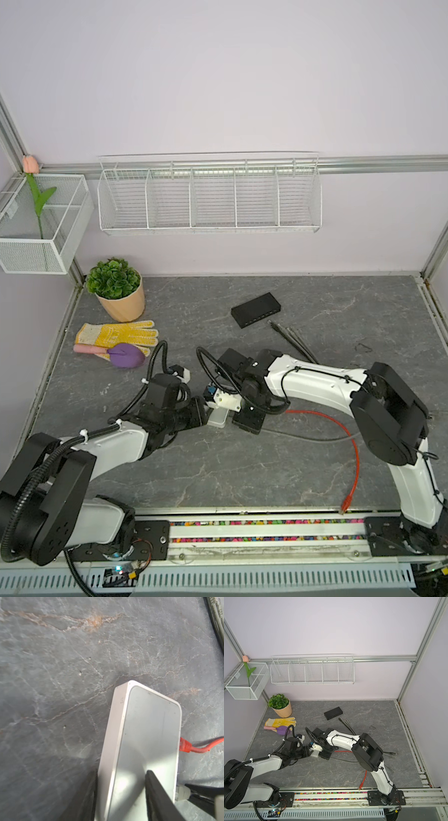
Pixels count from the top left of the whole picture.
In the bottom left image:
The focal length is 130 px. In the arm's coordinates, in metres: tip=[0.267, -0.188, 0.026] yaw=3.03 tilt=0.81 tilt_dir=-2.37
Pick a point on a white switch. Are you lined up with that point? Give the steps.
White switch: at (147, 736)
Spot straight below the gripper: (117, 780)
Error right in the image ~ 0.022 m
Error up in the image ~ 0.030 m
Image right, in the arm's axes = (cos(yaw), sin(yaw)) = (cos(3.03), sin(3.03)) = (-0.994, 0.111)
Image up, in the arm's axes = (-sin(yaw), cos(yaw)) = (-0.111, -0.994)
Move = error right * image right + error up * image up = 0.022 * (-0.994, 0.111) + 0.030 * (-0.111, -0.994) = (-0.025, -0.027) m
Goal = tip + move = (0.267, -0.188) + (-0.025, -0.027) = (0.242, -0.215) m
Distance to move = sqrt((-0.025)**2 + (-0.027)**2) = 0.037 m
Lined up (within 0.02 m)? 0.037 >= 0.02, so no
